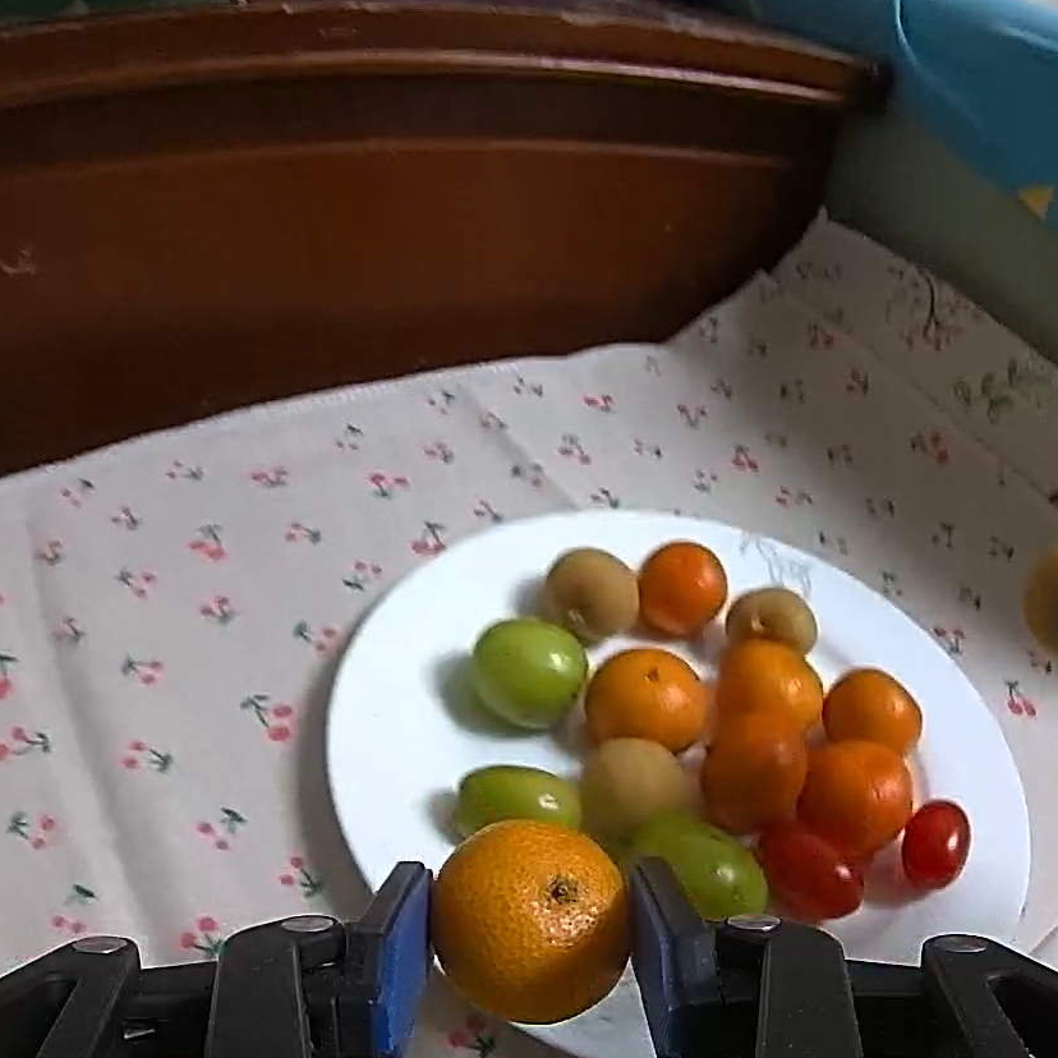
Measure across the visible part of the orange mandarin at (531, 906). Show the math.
Real span ≈ 3.3 cm
Edge pixels: (531, 818), (531, 1026)
Span in the image = 1026 − 818 = 208 px
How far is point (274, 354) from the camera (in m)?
0.396
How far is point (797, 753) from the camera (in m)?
0.245
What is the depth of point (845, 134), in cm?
42.8
